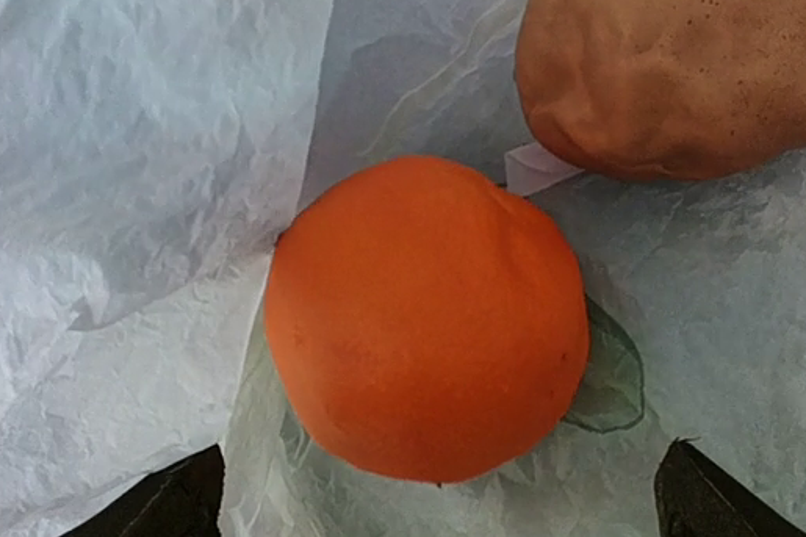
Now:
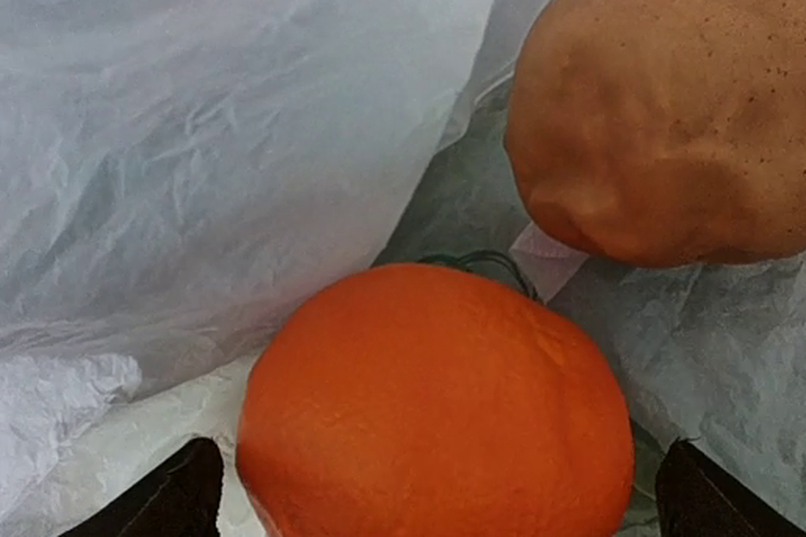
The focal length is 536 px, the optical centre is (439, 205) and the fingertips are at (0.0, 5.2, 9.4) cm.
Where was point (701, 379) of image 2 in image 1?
[678, 290]
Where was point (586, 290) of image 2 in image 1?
[580, 214]
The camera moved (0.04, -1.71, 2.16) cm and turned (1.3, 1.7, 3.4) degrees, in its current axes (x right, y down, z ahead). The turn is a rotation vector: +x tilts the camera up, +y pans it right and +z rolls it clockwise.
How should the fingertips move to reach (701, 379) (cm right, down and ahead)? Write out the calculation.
Same point in image 1: (678, 290)
Lens distortion: too large to triangulate
Depth ≈ 10.5 cm
Right of the camera ≈ 5.8 cm
Down from the camera ≈ 3.9 cm
From the fingertips = (right, down, depth) − fingertips = (5.8, 3.9, 10.5) − (0.0, 5.2, 9.4) = (5.8, -1.3, 1.1) cm
If I closed now, would that point be between the fingertips? no
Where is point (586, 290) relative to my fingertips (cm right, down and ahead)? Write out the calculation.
Same point in image 1: (580, 214)
Lens distortion: small
Corrected for the turn = (580, 214) rotated by (-1.3, -1.7, -3.4) degrees = (564, 218)
Parallax in y = 218 − 290 = -72 px
Pixels from centre = 218 − 205 = 13 px
Depth = (focal length × move down − pixels from centre × move ahead) ÷ parallax = (536 × (-1.71) − 13 × 2.16) ÷ (-72) = (-916.56 − 28.08) ÷ (-72) = -944.64 ÷ (-72) = 13.1 cm
Right of the camera = (x − centre x) × depth ÷ focal length = (586 − 439) × 13.1 ÷ 536 = 3.6 cm
Down from the camera = (y − centre y) × depth ÷ focal length = (290 − 205) × 13.1 ÷ 536 = 2.1 cm
From the fingertips = (right, down, depth) − fingertips = (3.6, 2.1, 13.1) − (0.0, 5.2, 9.4) = (3.6, -3.1, 3.7) cm
If I closed now, would that point be between the fingertips? no
